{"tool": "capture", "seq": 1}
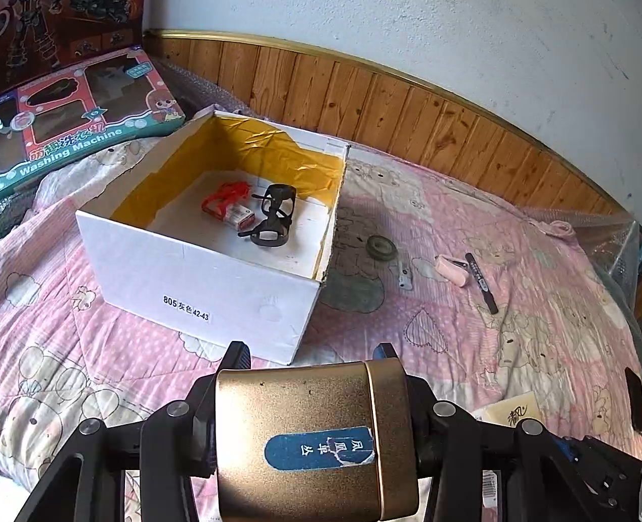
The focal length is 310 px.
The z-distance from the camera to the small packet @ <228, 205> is 417 mm.
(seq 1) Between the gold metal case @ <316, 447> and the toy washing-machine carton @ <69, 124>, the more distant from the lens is the toy washing-machine carton.
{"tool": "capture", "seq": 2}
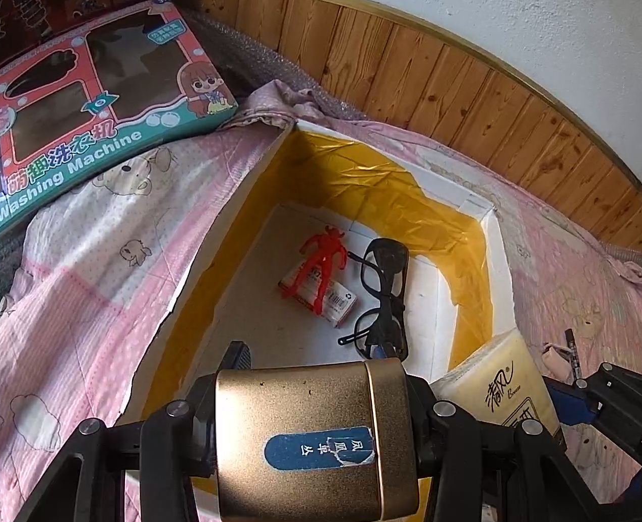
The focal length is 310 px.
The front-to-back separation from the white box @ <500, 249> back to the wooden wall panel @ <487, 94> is 192 mm.
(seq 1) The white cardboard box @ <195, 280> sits 232 mm from the camera.
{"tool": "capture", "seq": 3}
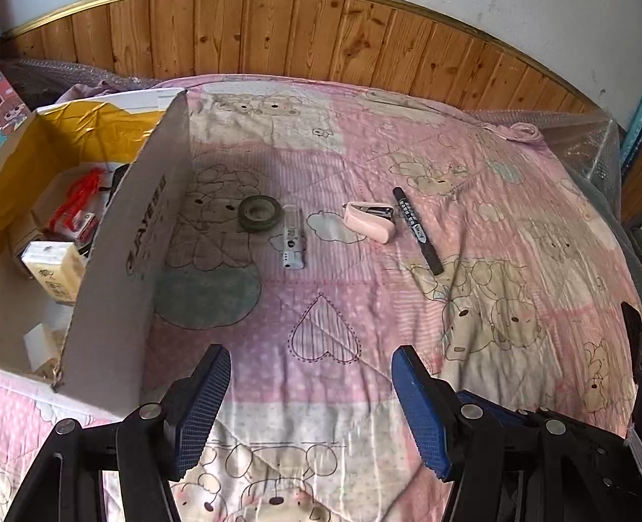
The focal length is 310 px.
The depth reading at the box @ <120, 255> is 175 mm.
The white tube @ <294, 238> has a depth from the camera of 321 mm.
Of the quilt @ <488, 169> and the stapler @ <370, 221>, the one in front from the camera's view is the stapler.
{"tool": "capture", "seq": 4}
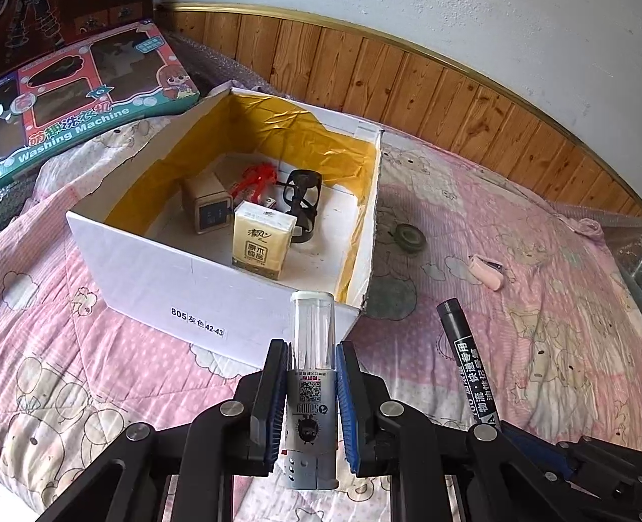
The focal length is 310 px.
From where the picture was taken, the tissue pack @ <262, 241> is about 288 mm away.
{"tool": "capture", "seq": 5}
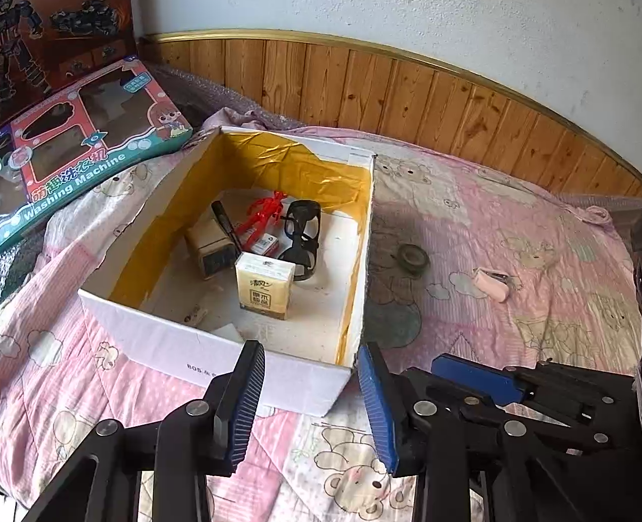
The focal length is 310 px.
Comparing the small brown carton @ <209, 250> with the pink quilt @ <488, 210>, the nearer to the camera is the small brown carton.
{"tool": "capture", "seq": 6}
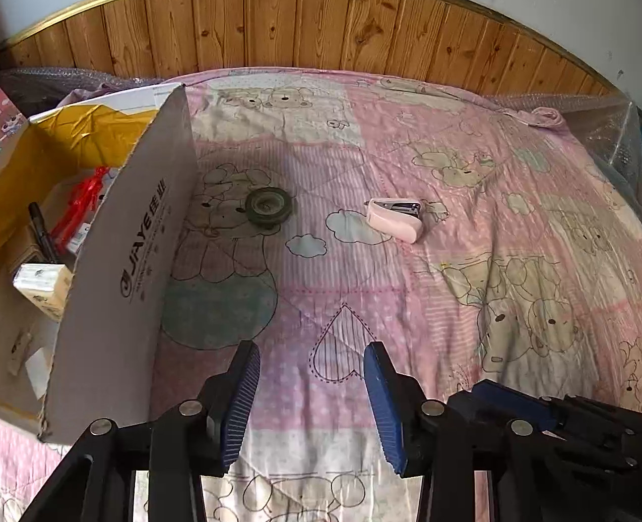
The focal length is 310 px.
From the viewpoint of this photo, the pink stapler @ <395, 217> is 299 mm away.
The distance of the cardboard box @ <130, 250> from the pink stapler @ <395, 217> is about 237 mm.
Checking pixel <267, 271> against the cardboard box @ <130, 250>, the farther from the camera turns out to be pixel <267, 271>.
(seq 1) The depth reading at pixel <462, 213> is 661 mm.
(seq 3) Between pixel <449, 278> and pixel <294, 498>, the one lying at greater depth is pixel <449, 278>.
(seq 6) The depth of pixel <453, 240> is 319 mm.
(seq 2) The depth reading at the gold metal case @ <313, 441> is 66 mm.
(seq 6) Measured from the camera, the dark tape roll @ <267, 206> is 316 mm away.
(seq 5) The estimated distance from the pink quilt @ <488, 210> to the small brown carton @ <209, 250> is 536 mm.
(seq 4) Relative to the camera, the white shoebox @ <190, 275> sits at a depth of 184 mm.
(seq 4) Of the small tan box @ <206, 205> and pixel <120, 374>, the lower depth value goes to pixel <120, 374>.
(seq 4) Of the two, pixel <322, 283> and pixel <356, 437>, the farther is pixel <322, 283>.
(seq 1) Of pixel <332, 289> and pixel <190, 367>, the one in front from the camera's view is pixel <190, 367>.
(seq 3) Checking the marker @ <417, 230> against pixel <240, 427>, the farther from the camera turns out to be the marker @ <417, 230>.
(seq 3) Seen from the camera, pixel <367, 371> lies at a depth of 256 mm.
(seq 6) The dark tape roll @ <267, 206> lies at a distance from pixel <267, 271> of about 79 mm.
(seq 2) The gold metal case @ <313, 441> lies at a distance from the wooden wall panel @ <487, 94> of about 591 mm.
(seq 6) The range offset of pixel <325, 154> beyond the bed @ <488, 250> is 72 mm.
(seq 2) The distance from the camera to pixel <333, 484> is 61 mm.
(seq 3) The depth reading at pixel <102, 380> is 142 mm.
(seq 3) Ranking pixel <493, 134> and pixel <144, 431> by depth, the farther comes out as pixel <493, 134>.
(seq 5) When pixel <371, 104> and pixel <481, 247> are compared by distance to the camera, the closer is pixel <481, 247>.
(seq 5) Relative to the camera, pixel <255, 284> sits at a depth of 299 mm.
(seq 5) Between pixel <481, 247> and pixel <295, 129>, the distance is 470 mm.
